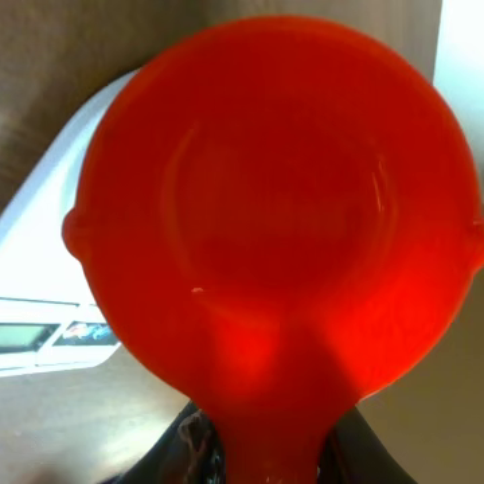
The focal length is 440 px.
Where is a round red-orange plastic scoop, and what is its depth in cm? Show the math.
Pixel: (277, 233)
Edges: (157, 58), (400, 375)
Apparent size = sqrt((400 - 157)^2 + (375 - 58)^2) = 399 px
Real size: about 7.3 cm
Distance from the camera = focal length * real size / apparent size = 440 * 7.3 / 399 = 8.1 cm
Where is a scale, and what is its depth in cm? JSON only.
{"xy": [15, 323], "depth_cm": 23.8}
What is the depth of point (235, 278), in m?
0.09
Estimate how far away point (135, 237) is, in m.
0.08
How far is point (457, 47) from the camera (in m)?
0.58
